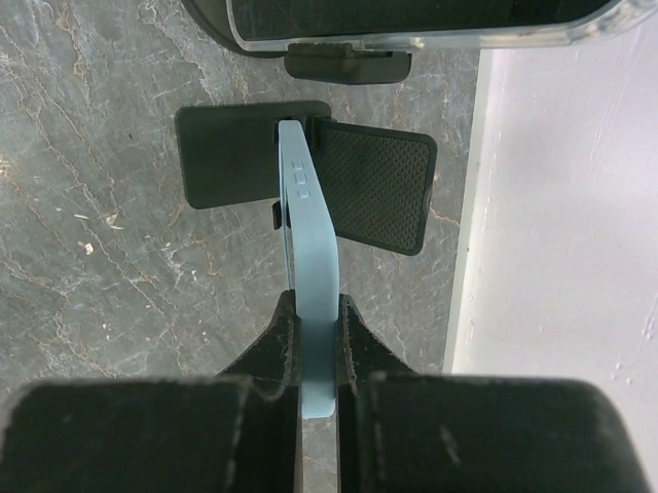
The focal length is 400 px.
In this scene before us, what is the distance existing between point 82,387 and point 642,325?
42.4 centimetres

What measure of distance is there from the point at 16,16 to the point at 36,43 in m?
0.013

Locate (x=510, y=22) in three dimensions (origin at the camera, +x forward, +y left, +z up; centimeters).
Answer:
(7.2, -3.3, 4.1)

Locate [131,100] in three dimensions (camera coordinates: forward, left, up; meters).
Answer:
(0.247, 0.122, 0.091)

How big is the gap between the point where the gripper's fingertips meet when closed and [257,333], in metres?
0.238

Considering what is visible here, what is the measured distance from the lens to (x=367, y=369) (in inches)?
3.20

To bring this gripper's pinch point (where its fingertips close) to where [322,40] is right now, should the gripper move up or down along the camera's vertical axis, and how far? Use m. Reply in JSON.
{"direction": "up", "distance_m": 0.081}

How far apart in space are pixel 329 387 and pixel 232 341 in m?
0.267

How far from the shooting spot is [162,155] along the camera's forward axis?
0.269m

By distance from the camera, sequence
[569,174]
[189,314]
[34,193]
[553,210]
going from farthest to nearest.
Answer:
[553,210]
[569,174]
[189,314]
[34,193]

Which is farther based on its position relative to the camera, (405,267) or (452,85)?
(405,267)

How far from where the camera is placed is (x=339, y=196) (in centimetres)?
23.6

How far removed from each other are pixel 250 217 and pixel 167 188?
0.067m

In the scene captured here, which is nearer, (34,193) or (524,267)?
(34,193)

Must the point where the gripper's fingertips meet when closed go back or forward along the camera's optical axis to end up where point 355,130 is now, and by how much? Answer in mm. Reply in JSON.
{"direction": "forward", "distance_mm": 69}

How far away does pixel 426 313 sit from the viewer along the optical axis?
19.03 inches

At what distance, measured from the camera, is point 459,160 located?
0.402 metres

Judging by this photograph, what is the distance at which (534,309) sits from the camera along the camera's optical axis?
0.434 meters

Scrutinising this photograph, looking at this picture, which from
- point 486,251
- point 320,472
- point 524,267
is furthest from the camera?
point 320,472

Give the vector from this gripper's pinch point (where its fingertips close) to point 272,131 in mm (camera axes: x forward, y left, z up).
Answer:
(142, 37, 104)

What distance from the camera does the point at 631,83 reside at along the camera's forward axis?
11.72 inches

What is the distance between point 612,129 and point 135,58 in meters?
0.352

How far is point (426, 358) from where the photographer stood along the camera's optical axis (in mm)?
524

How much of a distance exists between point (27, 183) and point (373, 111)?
0.820 feet

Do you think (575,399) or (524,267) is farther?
(524,267)

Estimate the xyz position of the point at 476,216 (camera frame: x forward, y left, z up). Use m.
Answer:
(0.456, -0.170, 0.035)

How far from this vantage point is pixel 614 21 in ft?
0.200
